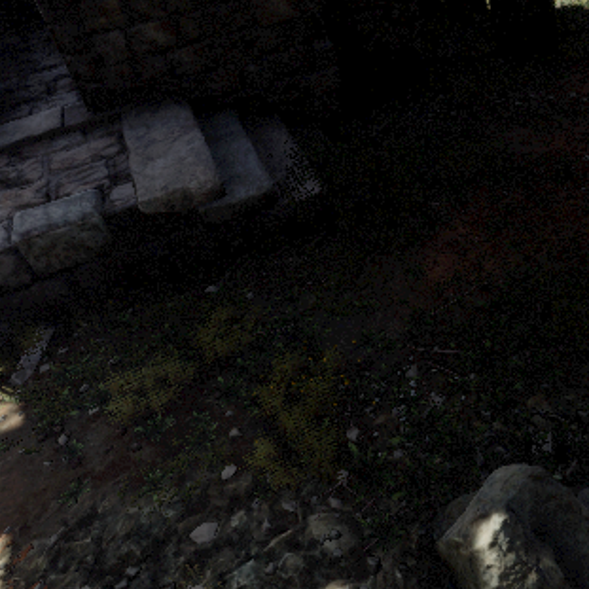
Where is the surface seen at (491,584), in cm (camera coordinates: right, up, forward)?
(98, -134, 306)

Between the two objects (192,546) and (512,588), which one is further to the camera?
(192,546)

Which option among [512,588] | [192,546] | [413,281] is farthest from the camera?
[413,281]

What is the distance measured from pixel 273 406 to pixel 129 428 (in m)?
1.18

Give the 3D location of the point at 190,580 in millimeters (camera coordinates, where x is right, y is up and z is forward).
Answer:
(-558, -1704, 4410)

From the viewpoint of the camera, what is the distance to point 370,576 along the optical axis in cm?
405

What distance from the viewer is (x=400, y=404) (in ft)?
16.0

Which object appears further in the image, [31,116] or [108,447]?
[31,116]

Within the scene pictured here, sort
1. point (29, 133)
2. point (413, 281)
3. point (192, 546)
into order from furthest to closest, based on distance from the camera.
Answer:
point (29, 133), point (413, 281), point (192, 546)

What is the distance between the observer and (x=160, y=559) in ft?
15.1

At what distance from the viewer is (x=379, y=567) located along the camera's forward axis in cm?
404

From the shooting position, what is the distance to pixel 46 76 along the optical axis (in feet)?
32.2

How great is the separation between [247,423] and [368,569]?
5.22ft

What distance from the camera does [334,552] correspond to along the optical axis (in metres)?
4.17

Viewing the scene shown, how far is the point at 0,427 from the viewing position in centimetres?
600

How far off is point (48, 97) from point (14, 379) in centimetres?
461

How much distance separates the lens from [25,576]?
15.8 ft

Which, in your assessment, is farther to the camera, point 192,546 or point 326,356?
point 326,356

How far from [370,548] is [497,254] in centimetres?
310

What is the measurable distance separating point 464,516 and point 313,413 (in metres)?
1.87

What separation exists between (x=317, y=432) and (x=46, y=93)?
23.0 feet

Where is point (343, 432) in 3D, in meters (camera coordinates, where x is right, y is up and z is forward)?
(0.44, -0.99, 4.90)

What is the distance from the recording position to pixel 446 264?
6.09 m
